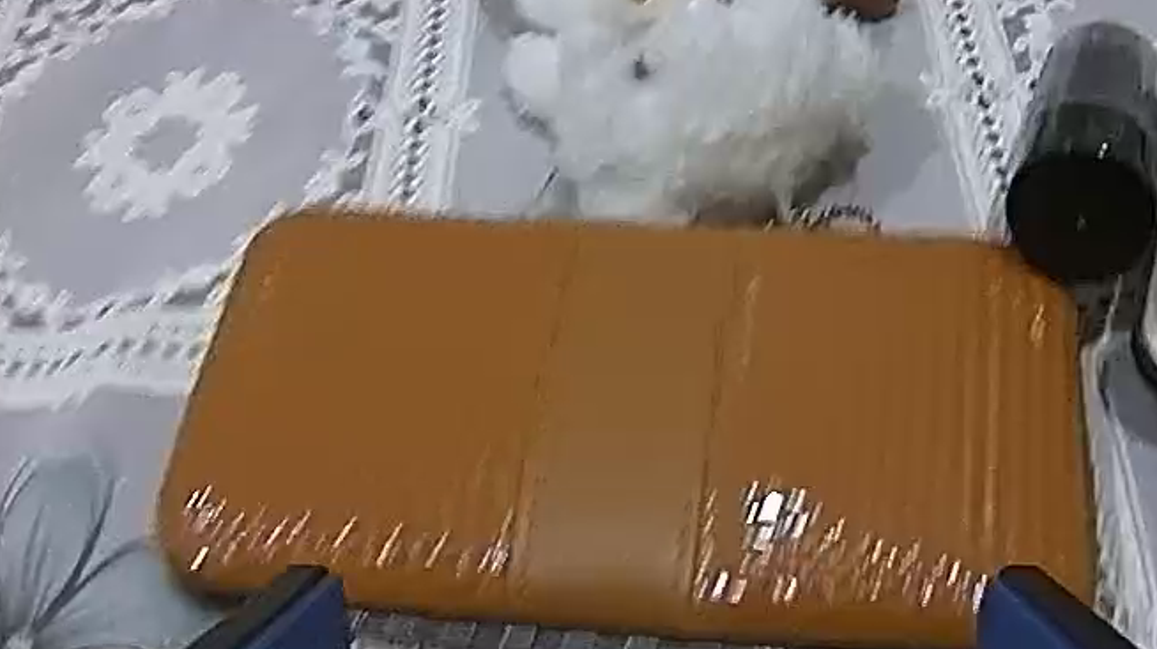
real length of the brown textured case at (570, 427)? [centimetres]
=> close to 14.7 centimetres
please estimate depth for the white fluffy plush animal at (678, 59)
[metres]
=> Estimated at 0.235 metres.
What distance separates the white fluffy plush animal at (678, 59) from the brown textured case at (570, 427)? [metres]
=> Straight line: 0.071 metres.
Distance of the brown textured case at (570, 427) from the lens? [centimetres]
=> 20.7 centimetres, roughly.
